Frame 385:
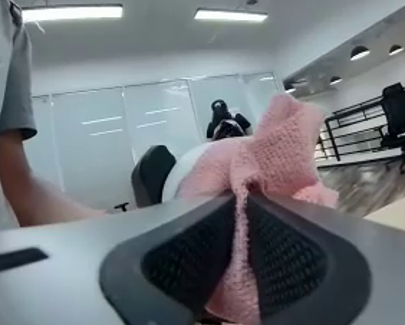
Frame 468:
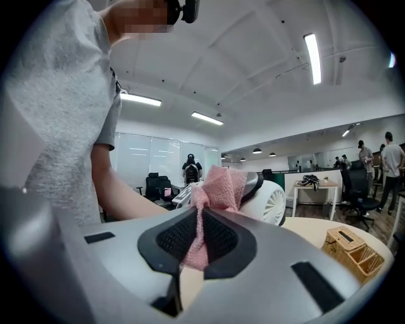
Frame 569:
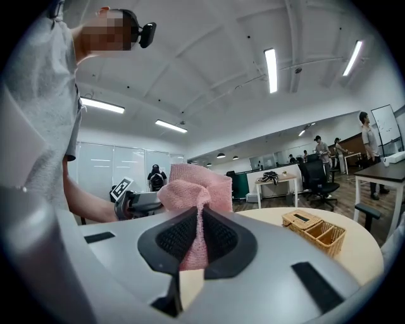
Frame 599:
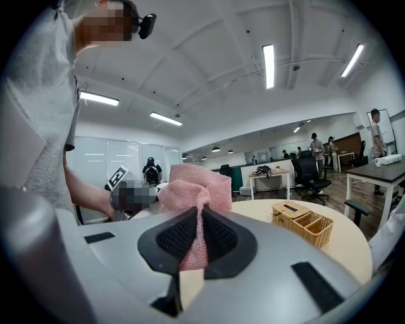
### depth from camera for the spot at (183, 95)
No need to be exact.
3.0 m

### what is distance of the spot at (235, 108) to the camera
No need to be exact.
3.4 m

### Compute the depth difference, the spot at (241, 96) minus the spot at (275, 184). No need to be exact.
0.7 m

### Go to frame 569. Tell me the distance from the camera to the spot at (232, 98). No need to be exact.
3.1 m

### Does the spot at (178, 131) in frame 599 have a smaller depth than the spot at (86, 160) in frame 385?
no

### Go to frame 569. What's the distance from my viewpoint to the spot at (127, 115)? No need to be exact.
2.8 m

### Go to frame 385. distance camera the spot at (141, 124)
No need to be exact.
3.4 m

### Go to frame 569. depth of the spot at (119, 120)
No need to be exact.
2.7 m

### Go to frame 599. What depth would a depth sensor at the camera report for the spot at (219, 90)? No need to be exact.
2.9 m

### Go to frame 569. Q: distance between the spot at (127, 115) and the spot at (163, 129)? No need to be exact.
1.7 m

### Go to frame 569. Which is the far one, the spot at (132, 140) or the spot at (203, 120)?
the spot at (203, 120)

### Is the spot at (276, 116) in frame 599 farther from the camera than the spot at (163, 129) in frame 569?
no

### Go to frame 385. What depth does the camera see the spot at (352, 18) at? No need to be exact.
2.3 m

